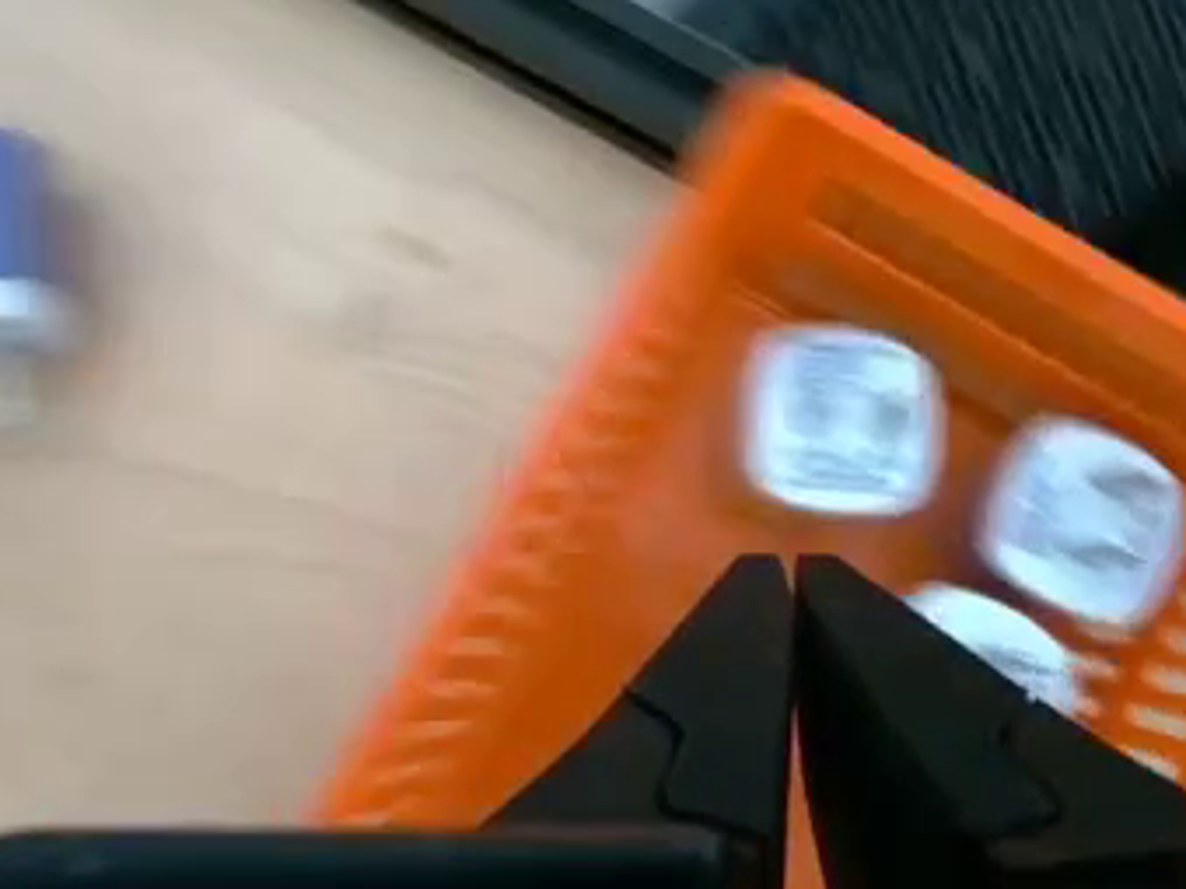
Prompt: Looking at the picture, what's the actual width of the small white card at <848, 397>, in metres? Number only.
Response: 0.03

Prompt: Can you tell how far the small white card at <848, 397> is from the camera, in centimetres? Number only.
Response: 19

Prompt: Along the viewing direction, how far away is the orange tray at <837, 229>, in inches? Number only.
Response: 8

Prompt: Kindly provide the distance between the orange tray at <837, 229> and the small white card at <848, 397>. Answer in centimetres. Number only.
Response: 3

